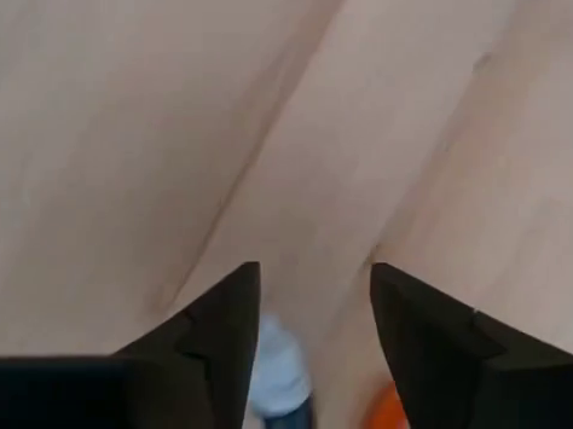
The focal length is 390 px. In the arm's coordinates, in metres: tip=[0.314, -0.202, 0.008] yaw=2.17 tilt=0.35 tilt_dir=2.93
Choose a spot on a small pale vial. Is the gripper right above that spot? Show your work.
Small pale vial: pixel (279, 375)
Where the gripper would land: (302, 270)
Gap right in the picture: about -0.009 m
Gap up in the picture: about -0.034 m
Picture right, in the arm's axes = (cos(yaw), sin(yaw)) = (cos(2.17), sin(2.17)) = (-0.564, 0.826)
Picture up, in the arm's axes = (-sin(yaw), cos(yaw)) = (-0.826, -0.564)
Move = gap right * picture right + gap up * picture up = -0.009 * (-0.564, 0.826) + (-0.034) * (-0.826, -0.564) = (0.033, 0.012) m
Target = tip + move = (0.314, -0.202) + (0.033, 0.012) = (0.347, -0.190) m
Length of the move = sqrt(0.033^2 + 0.012^2) = 0.035 m
Lined up (within 0.02 m)? 0.035 >= 0.02, so no
